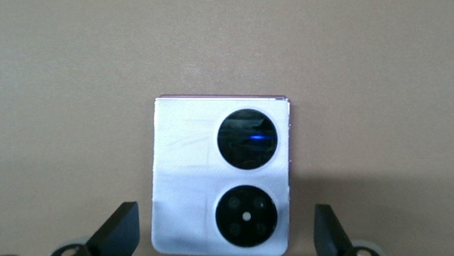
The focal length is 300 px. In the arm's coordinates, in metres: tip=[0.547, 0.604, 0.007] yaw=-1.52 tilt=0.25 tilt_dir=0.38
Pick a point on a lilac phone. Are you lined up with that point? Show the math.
Lilac phone: pixel (221, 176)
Going straight down, the gripper lands at: (229, 211)
Offset right in the image ≈ -0.001 m
Offset up in the image ≈ 0.021 m
Image right, in the arm's axes = (cos(yaw), sin(yaw)) = (cos(-1.52), sin(-1.52)) = (0.051, -0.999)
Image up, in the arm's axes = (-sin(yaw), cos(yaw)) = (0.999, 0.051)
Move = offset right · image right + offset up · image up = -0.001 · (0.051, -0.999) + 0.021 · (0.999, 0.051) = (0.021, 0.002) m
New position = tip + move = (0.547, 0.604) + (0.021, 0.002) = (0.568, 0.606) m
Length of the move = √(0.021² + 0.002²) = 0.021 m
Lined up (within 0.02 m)? 0.021 ≥ 0.02, so no
